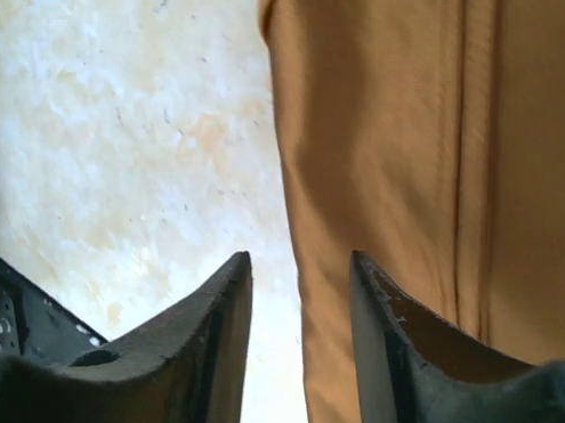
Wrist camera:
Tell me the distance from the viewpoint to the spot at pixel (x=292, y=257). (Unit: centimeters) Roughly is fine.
It's about 22 cm away.

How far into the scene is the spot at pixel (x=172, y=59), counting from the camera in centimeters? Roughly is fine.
About 23 cm.

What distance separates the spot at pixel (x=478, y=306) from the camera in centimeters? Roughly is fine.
The camera is 17 cm from the spot at pixel (x=478, y=306).

